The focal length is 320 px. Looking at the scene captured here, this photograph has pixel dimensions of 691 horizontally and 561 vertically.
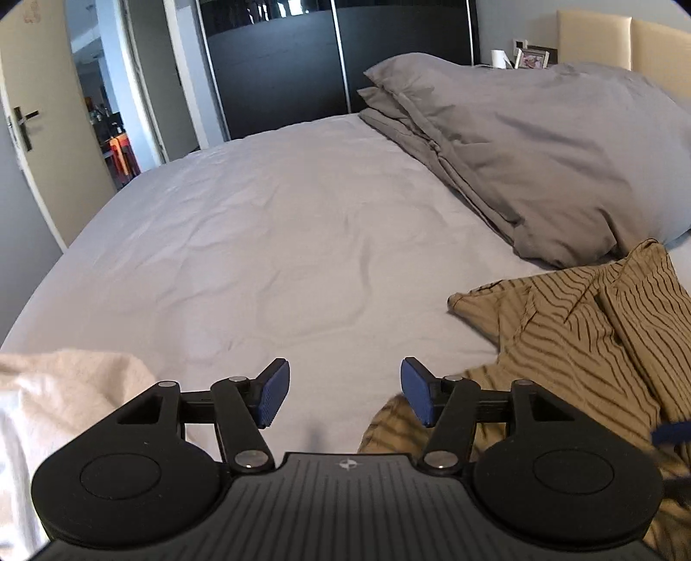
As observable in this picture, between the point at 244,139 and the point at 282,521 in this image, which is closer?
the point at 282,521

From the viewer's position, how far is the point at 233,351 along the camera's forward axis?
28.2 cm

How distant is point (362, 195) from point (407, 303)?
0.249m

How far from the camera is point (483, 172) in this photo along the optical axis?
1.338 feet

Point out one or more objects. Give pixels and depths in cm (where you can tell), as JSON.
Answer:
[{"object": "beige headboard", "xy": [626, 39]}, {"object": "cream cloth", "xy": [56, 388]}, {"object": "grey pillow", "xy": [539, 151], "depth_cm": 37.1}]

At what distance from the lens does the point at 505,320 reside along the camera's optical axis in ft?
0.830

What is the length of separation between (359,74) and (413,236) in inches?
69.34

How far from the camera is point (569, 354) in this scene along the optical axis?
0.710 ft

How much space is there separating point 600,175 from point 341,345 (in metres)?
0.403

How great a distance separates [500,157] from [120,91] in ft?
10.910

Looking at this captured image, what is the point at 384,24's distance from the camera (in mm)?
1450

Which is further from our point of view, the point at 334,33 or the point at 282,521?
the point at 334,33

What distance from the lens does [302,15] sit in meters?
1.347

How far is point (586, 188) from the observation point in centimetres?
31.9

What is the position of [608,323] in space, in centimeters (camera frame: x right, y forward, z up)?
(24.8, 23.4, -3.3)

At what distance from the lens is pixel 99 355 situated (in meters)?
0.216

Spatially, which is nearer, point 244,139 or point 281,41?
point 244,139

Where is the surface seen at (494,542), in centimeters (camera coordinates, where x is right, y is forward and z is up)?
(2.3, 3.5, -4.0)
